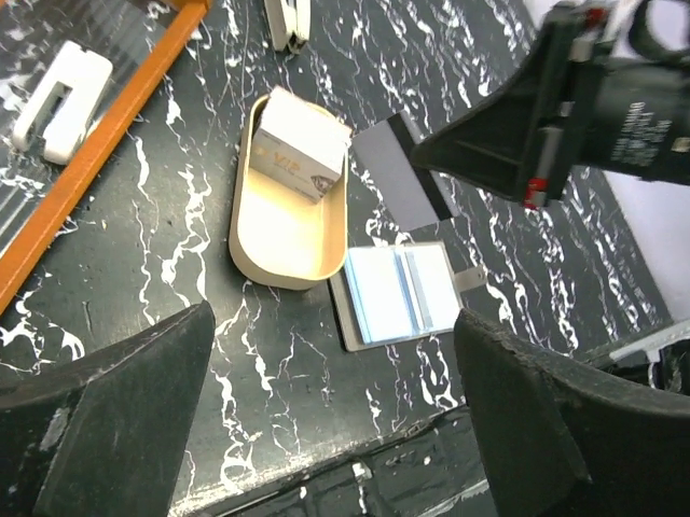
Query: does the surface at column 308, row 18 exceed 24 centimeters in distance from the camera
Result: Yep.
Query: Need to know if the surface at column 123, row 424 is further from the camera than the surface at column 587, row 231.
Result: Nope.
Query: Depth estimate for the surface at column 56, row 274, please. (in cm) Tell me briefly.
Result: Looks like 31.4 centimeters.
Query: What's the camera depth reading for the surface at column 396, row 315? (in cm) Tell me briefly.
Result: About 42.0 centimeters from the camera.
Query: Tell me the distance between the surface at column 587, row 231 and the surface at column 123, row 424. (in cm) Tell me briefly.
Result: Approximately 71.9 centimeters.
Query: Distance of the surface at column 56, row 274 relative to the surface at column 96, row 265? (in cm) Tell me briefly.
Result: Best guess: 2.7 centimeters.
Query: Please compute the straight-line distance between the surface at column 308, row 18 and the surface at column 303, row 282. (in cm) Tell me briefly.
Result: roughly 33.2 centimeters
